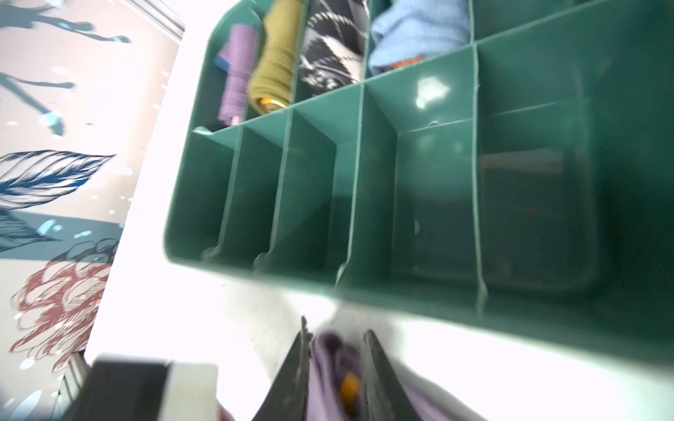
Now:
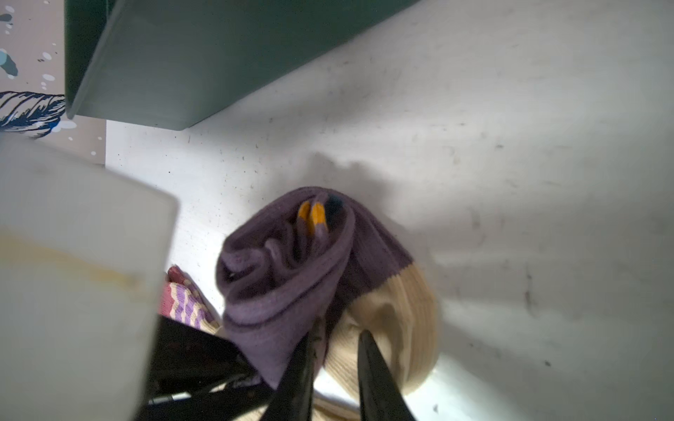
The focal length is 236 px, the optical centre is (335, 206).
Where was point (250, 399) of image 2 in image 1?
moved
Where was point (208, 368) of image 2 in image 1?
moved
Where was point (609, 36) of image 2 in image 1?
out of view
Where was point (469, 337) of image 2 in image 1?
out of view
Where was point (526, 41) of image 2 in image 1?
out of view
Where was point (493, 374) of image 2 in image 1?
out of view
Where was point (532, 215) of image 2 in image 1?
out of view
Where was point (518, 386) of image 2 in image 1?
out of view
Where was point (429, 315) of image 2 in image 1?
out of view
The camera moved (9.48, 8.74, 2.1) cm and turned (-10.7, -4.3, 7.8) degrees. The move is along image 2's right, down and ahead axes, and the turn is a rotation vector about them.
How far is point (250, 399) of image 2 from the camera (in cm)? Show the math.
Same point in image 1: it moved, so can't triangulate
Depth by eye ≈ 9.1 cm
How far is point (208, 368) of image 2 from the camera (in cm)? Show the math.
Same point in image 1: it moved, so can't triangulate
Depth by eye ≈ 8.8 cm
